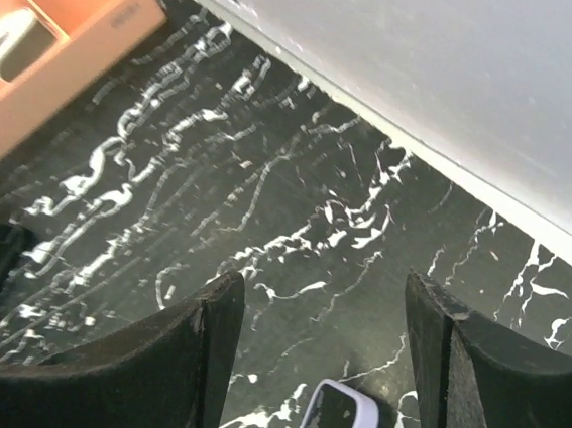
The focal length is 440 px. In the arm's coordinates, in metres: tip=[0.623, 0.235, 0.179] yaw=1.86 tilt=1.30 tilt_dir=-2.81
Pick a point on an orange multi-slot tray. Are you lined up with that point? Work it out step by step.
Orange multi-slot tray: pixel (69, 76)
Where the gripper would land if it went straight down: (369, 349)
Gap right in the image ≈ -0.261 m
Gap up in the image ≈ 0.246 m
Image right, in the arm's axes = (cos(yaw), sin(yaw)) = (cos(1.86), sin(1.86)) = (-0.285, 0.958)
Image up, in the arm's axes = (-sin(yaw), cos(yaw)) = (-0.958, -0.285)
Move = gap right × image right + gap up × image up = -0.261 × (-0.285, 0.958) + 0.246 × (-0.958, -0.285) = (-0.161, -0.320) m
Goal = tip + move = (0.623, 0.235) + (-0.161, -0.320) = (0.462, -0.085) m
Length of the move = √((-0.161)² + (-0.320)²) = 0.358 m
Lined up (within 0.02 m)? 0.358 ≥ 0.02, so no
